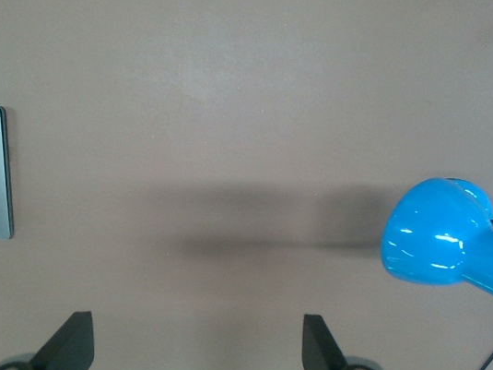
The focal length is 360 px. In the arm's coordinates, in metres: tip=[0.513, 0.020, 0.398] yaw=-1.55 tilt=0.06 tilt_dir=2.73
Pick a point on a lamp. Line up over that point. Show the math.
Lamp: at (444, 232)
Going straight down, the gripper lands at: (222, 186)
Gap right in the picture ≈ 0.212 m
Gap up in the picture ≈ -0.006 m
Picture right, in the arm's axes = (cos(yaw), sin(yaw)) = (cos(-1.55), sin(-1.55)) = (0.021, -1.000)
Picture up, in the arm's axes = (-sin(yaw), cos(yaw)) = (1.000, 0.021)
Move = gap right * picture right + gap up * picture up = 0.212 * (0.021, -1.000) + (-0.006) * (1.000, 0.021) = (-0.002, -0.212) m
Goal = tip + move = (0.513, 0.020) + (-0.002, -0.212) = (0.511, -0.192) m
Length of the move = sqrt((-0.002)^2 + (-0.212)^2) = 0.212 m
Lined up to begin with (within 0.02 m)? 0.212 >= 0.02, so no
